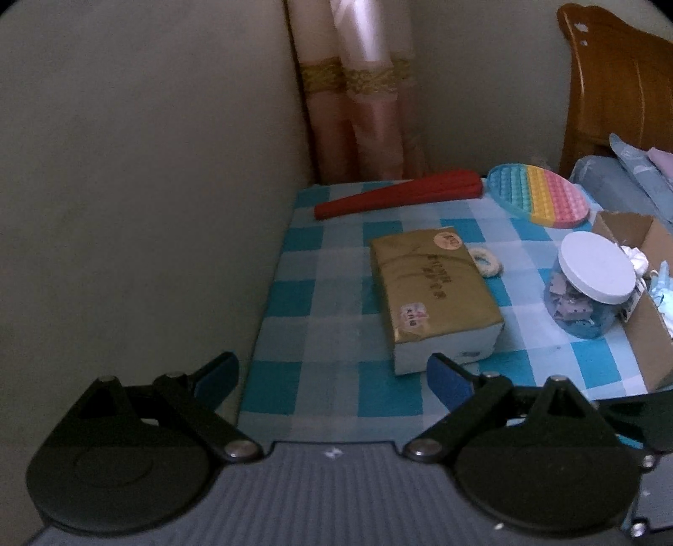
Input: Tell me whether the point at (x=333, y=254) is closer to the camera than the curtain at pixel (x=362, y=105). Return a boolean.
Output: true
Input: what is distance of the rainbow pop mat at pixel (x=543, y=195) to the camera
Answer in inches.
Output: 16.4 in
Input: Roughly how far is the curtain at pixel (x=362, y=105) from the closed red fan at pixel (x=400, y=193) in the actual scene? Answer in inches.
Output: 7.4 in
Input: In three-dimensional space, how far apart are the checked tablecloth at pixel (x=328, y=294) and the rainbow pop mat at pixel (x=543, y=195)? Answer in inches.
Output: 15.3 in
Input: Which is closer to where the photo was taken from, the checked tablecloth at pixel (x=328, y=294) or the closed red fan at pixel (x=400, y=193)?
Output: the checked tablecloth
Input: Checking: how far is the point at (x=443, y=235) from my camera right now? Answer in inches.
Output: 11.7 in
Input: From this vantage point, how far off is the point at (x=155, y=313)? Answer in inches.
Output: 6.5 in
